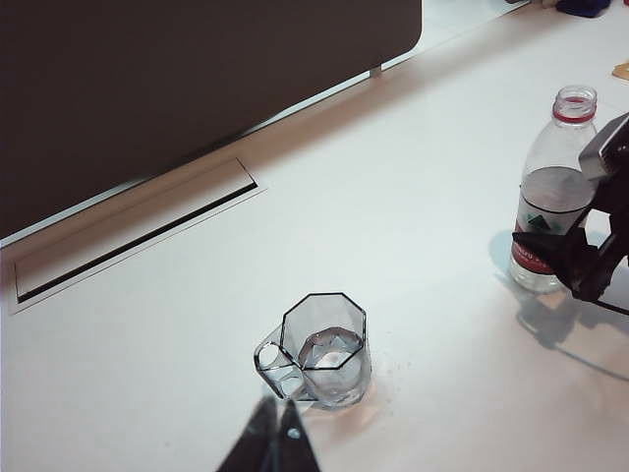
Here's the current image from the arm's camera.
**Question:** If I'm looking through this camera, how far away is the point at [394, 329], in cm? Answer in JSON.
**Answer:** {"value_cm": 50.5}

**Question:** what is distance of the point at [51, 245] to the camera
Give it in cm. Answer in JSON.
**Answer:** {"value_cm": 70.8}

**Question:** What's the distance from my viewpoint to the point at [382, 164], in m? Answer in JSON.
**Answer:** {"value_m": 0.699}

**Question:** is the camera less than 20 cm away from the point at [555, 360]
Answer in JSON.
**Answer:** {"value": false}

